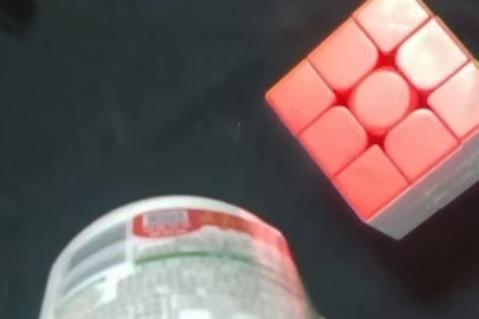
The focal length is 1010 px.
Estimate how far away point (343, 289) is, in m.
0.38
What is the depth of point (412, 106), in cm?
31.8
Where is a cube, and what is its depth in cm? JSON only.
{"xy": [399, 116], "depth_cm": 31.9}
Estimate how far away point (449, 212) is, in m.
0.37
